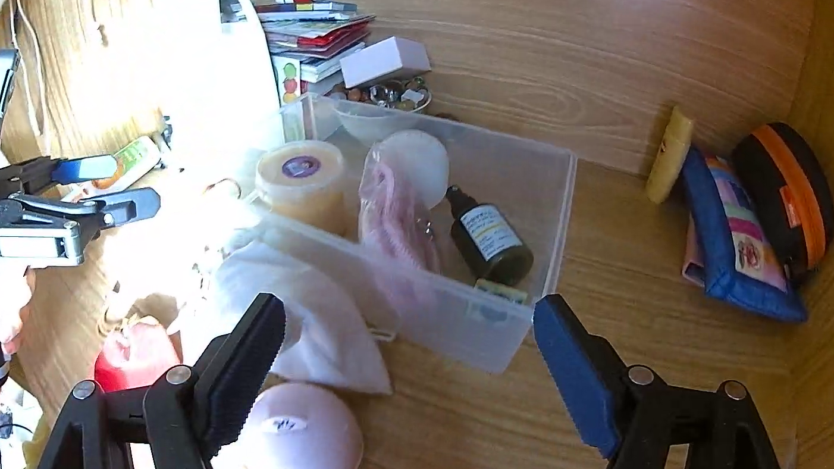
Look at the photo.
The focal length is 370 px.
- Report the depth value at the pink dome at [301, 440]. (in m)
- 0.132 m
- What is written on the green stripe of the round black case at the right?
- The stripe is orange, not green.
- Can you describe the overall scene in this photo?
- A clear plastic bin holding several items sits on a wooden surface with wooden panels behind it. Around it are a stack of books and papers, a white cloth-like item, a pink rounded object and some pouches. Black gripper fingers reach in from the bottom, and another gripper-like device is visible at the left.
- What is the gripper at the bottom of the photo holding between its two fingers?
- Nothing, its fingers are open.
